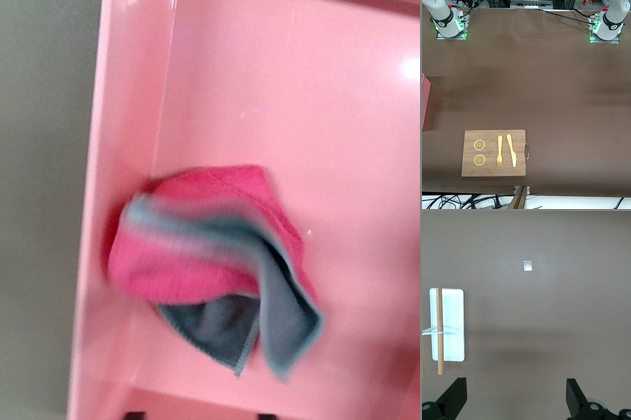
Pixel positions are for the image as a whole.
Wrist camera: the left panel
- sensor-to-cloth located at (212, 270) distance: 0.281 metres
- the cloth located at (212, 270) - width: 0.151 metres
